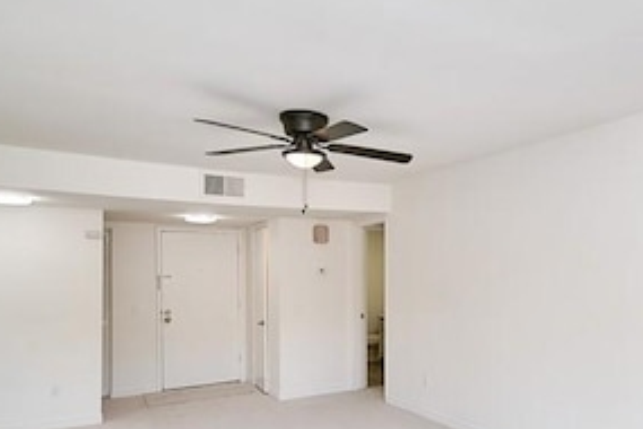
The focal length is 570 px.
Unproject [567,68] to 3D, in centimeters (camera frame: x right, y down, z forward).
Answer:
(119, -71, 265)

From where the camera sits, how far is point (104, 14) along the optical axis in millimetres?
2574

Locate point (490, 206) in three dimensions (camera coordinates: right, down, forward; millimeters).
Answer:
(1416, -68, 4614)

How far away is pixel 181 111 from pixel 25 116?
998 mm

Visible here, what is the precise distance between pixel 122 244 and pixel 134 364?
141 centimetres

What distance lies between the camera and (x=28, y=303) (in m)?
5.99

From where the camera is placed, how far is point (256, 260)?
7695mm

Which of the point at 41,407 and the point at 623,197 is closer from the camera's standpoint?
the point at 623,197

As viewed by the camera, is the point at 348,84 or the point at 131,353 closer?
the point at 348,84

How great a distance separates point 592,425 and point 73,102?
3713mm

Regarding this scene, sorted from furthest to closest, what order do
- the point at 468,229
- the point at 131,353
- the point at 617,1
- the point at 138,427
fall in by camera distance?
the point at 131,353 > the point at 138,427 > the point at 468,229 > the point at 617,1

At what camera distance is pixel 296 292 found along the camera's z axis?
682cm

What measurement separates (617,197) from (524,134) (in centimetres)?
83

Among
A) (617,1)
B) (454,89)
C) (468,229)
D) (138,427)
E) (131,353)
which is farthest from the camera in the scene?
(131,353)

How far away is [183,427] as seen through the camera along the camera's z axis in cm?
564

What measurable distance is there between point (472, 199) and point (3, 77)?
3167 mm

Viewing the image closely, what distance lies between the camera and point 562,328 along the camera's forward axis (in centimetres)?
375

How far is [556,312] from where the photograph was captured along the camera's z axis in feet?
12.6

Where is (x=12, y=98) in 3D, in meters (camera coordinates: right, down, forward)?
(-1.59, -0.60, 3.81)

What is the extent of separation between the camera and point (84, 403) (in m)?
6.02

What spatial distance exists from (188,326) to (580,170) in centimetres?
549

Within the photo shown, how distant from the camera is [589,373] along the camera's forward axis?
3478mm
